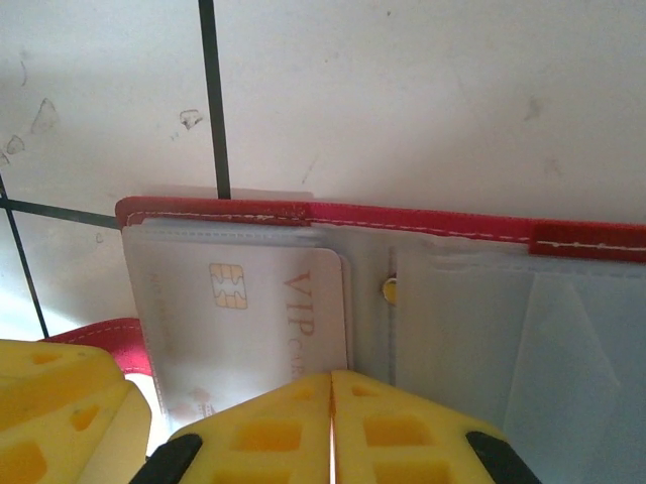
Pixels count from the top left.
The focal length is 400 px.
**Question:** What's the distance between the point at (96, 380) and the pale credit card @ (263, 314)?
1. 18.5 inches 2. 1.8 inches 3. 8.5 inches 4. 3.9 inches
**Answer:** 2

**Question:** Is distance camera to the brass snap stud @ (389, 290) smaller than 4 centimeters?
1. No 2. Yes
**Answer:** 1

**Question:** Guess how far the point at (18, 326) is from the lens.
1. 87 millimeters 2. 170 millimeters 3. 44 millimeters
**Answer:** 2

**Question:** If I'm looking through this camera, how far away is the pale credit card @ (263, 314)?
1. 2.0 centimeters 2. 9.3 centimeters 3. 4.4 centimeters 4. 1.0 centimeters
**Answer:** 2

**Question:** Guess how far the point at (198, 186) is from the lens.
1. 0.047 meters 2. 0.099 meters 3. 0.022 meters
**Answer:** 2

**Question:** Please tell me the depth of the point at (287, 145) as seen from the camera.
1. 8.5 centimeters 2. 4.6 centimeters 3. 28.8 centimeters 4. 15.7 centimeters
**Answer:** 1

